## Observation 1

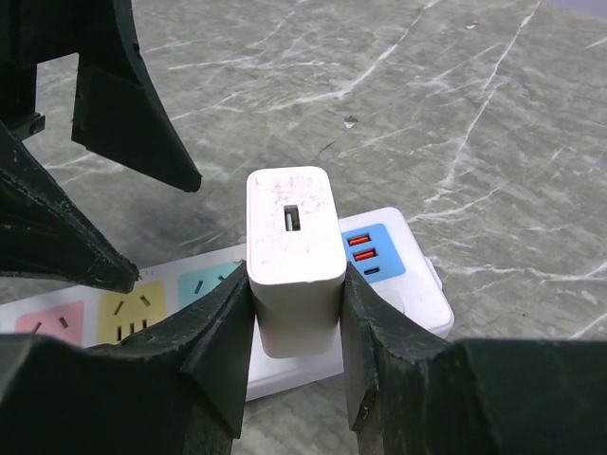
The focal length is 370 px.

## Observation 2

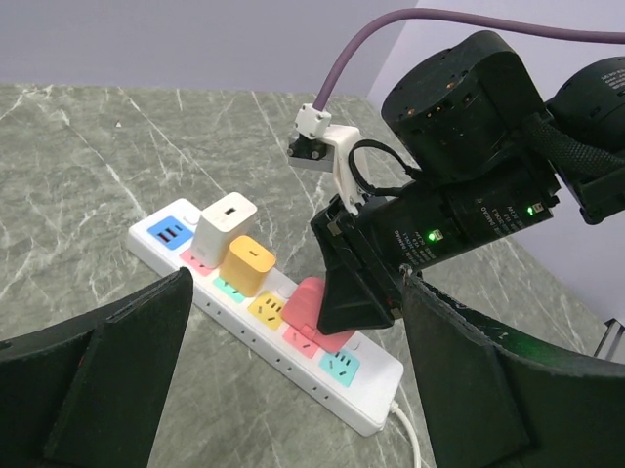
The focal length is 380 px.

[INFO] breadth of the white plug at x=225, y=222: 3.8 cm
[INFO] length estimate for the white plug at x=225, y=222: 7.4 cm
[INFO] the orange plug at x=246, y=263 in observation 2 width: 4.0 cm
